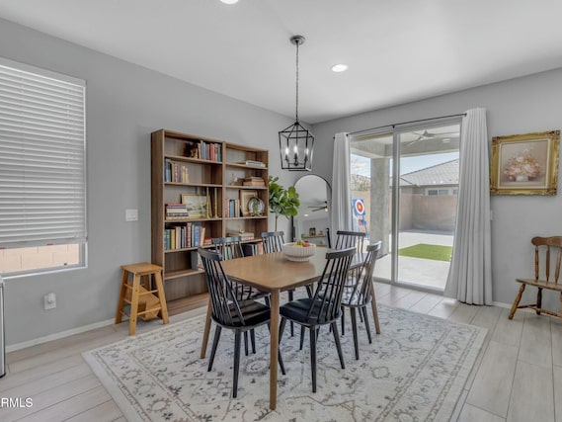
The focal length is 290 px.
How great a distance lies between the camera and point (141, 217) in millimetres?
3208

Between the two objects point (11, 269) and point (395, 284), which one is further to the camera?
point (395, 284)

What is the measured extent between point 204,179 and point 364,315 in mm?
2521

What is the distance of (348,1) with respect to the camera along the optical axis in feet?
6.95

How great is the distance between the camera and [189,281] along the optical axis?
371 cm

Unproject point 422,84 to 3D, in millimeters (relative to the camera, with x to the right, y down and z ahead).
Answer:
(1763, -1578, 3629)

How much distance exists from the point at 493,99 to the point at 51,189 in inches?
196

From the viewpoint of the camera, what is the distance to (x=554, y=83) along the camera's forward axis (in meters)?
3.22

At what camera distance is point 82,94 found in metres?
2.78

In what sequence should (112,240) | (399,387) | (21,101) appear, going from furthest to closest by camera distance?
(112,240) → (21,101) → (399,387)

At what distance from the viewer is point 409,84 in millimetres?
3627

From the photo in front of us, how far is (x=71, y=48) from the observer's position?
270 centimetres

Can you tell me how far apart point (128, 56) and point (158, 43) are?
1.61 feet

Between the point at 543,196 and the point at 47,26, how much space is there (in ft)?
17.2

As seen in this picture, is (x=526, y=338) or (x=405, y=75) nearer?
(x=526, y=338)

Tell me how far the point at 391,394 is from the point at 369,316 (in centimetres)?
138

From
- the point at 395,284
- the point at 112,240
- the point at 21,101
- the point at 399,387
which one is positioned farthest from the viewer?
the point at 395,284

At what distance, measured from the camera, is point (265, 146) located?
4642mm

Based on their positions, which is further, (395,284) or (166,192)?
(395,284)

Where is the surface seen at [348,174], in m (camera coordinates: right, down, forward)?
(1.14, -0.62, 4.93)

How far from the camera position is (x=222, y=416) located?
171 cm

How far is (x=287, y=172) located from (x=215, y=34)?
9.32ft

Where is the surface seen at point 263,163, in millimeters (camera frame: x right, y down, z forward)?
(-270, -717, 4368)
